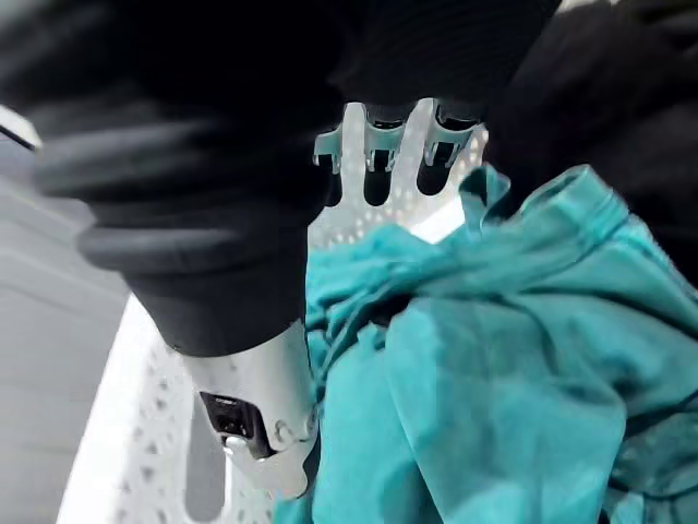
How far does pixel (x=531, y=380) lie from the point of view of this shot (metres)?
0.120 metres
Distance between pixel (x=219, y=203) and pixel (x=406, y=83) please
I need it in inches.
1.7 inches
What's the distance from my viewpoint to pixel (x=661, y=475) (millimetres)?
94 millimetres
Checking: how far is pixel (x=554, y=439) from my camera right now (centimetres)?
10.6 centimetres
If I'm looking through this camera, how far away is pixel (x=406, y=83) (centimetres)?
6.3 centimetres
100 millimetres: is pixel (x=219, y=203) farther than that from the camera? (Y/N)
N
